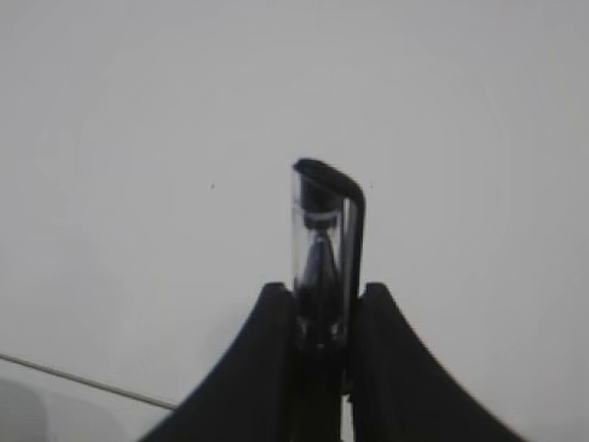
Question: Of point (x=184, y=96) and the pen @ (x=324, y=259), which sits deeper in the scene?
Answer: Point (x=184, y=96)

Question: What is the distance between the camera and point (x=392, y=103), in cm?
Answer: Approximately 50 centimeters

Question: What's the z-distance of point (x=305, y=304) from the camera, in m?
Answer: Approximately 0.11 meters

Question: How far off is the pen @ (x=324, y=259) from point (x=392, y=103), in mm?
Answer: Approximately 414 millimeters

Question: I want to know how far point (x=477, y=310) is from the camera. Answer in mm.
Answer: Approximately 335 millimeters

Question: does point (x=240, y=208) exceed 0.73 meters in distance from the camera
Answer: No

